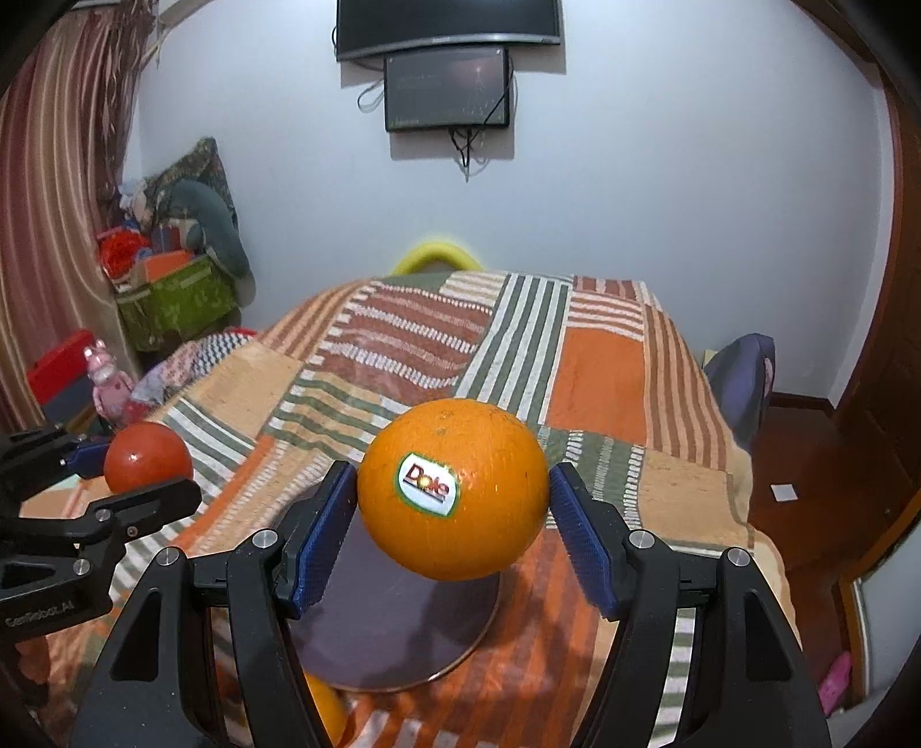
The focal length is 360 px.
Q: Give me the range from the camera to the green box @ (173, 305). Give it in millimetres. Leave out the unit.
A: 1052
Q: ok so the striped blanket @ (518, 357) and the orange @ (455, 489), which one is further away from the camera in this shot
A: striped blanket
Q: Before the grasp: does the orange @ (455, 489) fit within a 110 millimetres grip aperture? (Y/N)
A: Y
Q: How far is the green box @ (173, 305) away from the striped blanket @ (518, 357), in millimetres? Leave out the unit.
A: 1341
